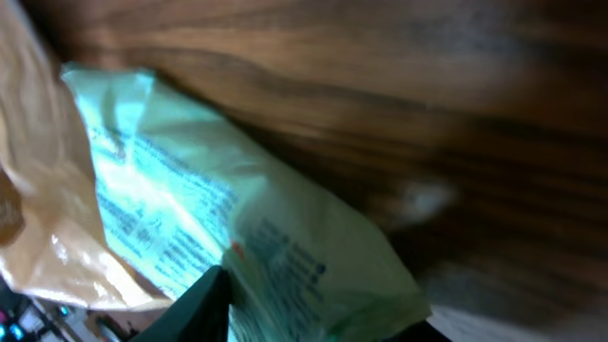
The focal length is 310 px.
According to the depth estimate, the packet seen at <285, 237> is 0.074 m from the camera.
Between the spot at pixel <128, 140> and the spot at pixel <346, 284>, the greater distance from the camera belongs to the spot at pixel <128, 140>.
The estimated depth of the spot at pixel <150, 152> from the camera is 0.092 m.
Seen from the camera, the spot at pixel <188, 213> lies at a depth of 0.089 m.
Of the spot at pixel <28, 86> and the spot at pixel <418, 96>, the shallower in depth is the spot at pixel <418, 96>.
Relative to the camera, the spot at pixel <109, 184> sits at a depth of 0.104 m.
